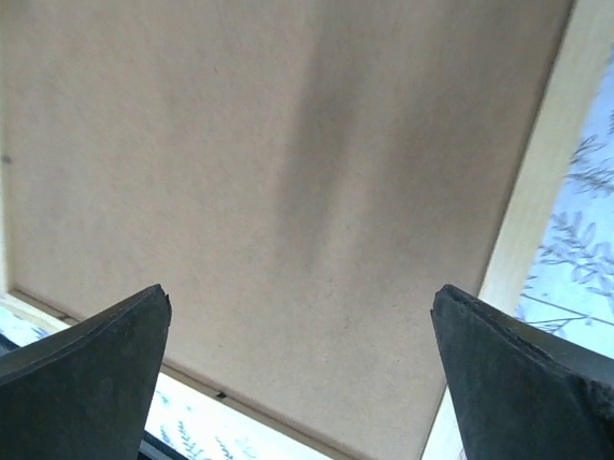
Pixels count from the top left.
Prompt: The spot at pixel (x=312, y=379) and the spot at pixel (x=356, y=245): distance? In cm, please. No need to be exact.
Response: 8 centimeters

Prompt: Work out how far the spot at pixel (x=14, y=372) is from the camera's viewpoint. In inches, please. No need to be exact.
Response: 3 inches

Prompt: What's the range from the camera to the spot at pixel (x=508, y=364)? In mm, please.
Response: 95 millimeters

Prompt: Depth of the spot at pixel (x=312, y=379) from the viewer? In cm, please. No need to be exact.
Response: 26 centimeters

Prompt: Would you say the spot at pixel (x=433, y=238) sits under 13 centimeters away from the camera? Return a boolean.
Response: false

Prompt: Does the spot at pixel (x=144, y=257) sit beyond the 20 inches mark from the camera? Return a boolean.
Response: false

